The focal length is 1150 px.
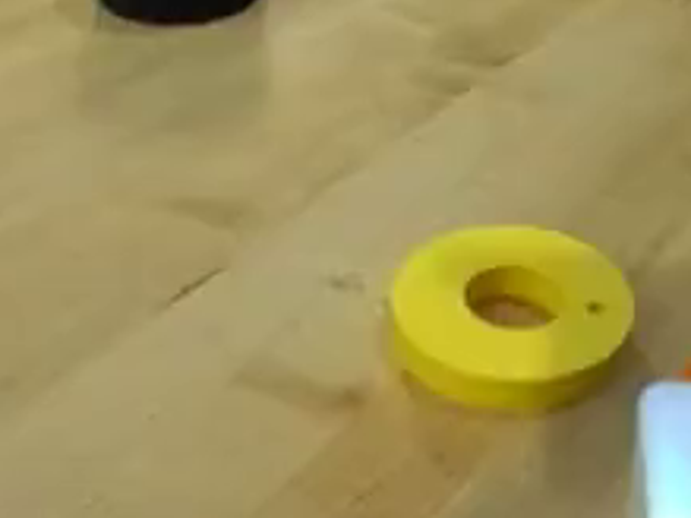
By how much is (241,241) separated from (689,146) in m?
0.215

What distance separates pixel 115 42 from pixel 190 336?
9.14 inches

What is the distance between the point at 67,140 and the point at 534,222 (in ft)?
0.683

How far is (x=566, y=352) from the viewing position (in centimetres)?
39.4

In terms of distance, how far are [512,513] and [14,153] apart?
285mm

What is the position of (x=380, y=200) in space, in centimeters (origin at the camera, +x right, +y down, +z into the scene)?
(1.6, -2.5, 49.8)

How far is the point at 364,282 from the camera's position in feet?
1.486

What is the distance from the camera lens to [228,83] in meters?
0.579

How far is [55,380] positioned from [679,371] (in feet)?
0.702

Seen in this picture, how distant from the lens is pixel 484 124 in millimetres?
547

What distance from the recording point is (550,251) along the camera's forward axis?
44.0cm

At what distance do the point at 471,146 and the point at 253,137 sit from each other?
98 millimetres

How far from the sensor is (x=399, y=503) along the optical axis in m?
0.366

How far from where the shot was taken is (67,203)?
1.641ft

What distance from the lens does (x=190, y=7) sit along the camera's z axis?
0.622 meters

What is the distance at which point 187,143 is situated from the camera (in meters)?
0.537

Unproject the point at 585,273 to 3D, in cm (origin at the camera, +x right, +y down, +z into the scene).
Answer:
(9.0, 0.5, 42.8)

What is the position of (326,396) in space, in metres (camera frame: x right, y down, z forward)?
(-0.005, 0.047, 0.405)
